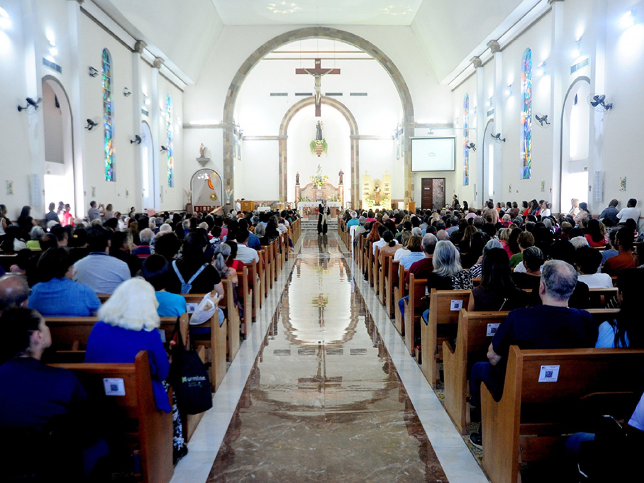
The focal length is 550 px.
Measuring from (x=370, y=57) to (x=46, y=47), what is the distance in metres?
17.5

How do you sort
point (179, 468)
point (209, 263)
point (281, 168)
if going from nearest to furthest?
point (179, 468) < point (209, 263) < point (281, 168)

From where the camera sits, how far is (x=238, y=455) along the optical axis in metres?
2.96

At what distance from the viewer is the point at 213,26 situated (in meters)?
19.7

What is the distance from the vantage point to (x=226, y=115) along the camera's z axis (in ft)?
70.7

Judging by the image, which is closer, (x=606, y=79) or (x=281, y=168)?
(x=606, y=79)

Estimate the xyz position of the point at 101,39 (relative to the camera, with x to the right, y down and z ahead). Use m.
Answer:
(-5.34, -4.88, 13.25)

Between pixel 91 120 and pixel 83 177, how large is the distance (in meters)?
1.35

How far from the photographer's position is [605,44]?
10.4 m

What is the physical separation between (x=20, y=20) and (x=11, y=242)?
545 centimetres

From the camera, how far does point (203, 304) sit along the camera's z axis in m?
3.75

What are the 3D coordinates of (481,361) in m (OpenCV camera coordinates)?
(0.91, 0.69, 3.10)

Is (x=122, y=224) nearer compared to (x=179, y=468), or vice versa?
(x=179, y=468)

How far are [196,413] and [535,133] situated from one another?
13.1 meters

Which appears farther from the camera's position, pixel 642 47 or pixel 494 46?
pixel 494 46

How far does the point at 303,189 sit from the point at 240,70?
7.99m

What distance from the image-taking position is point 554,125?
490 inches

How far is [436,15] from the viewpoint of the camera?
17.6m

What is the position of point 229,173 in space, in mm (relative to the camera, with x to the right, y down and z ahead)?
(-3699, -2727, 21790)

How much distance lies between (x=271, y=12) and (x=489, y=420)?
19387 millimetres

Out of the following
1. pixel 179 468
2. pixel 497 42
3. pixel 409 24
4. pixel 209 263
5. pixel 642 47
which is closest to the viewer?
pixel 179 468

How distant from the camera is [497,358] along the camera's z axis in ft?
8.62

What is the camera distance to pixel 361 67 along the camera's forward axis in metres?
26.5
